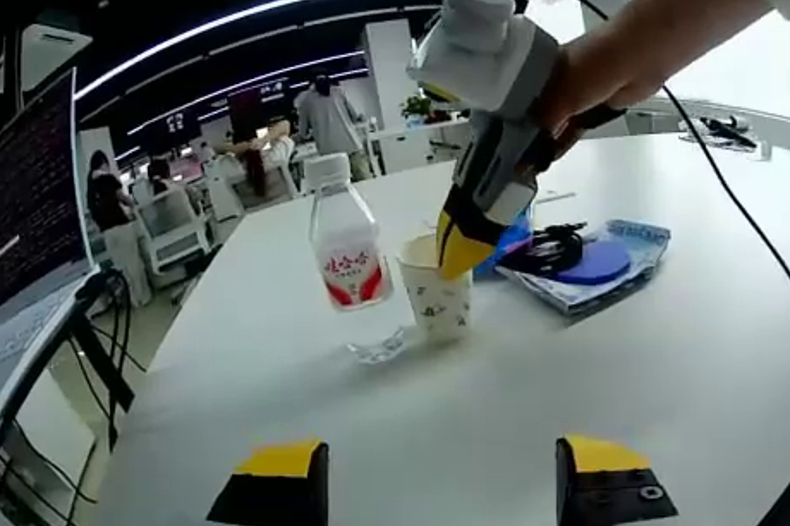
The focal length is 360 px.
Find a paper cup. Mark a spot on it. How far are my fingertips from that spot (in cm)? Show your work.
Where the fingertips would meet: at (434, 424), depth ≈ 12.4 cm
Paper cup: at (440, 303), depth ≈ 29.9 cm
Ahead = object depth − fingertip depth = 29.9 − 12.4 = 17.5 cm
Right of the fingertips ≈ 0.1 cm
Down from the fingertips ≈ -3.5 cm
Distance = √(ahead² + right² + down²) = √(17.5² + 0.1² + (-3.5)²) = 17.8 cm
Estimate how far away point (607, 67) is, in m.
0.168
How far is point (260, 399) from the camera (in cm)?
28.5
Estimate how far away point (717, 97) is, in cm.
177.2
